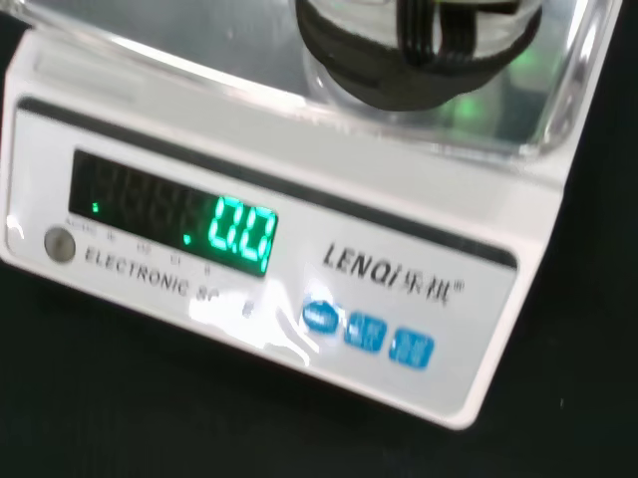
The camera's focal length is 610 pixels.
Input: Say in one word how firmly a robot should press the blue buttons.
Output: Gently
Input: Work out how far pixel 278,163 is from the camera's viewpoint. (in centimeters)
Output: Roughly 19.2 centimetres.
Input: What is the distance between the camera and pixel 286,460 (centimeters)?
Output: Close to 22.8 centimetres.
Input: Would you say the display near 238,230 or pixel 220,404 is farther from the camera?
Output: Farther: pixel 220,404
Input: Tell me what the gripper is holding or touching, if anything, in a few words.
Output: Nothing clearly visible
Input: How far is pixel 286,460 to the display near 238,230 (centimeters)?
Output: About 9.1 centimetres apart.
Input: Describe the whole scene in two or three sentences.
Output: A white LENQi electronic scale sits at an angle on a dark surface, with its green digits lit and three blue buttons on the front panel. At the top, a rounded, shiny dark and pale shape appears over the scale's reflective metal pan. The image is slightly blurry, with bright glare on the panel.
